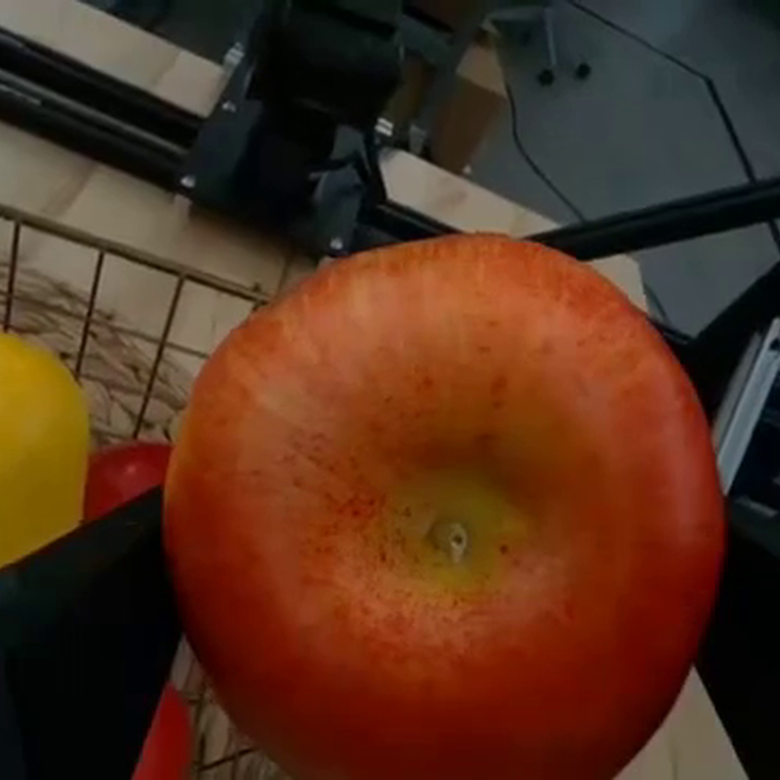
Operator: Locate the red apple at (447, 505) relative to the gripper fingertips. Express the answer as x, y, z in mm on the camera axes x right, y up, z forward.
Robot: [-1, 6, -27]
